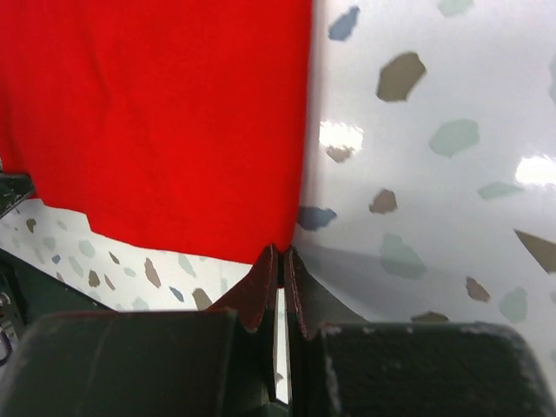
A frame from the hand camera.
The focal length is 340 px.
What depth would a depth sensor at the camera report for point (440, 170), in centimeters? 10.9
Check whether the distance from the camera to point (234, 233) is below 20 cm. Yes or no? yes
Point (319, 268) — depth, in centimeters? 14.8
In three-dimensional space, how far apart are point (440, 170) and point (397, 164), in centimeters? 1.4
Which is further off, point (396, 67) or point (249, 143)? point (249, 143)
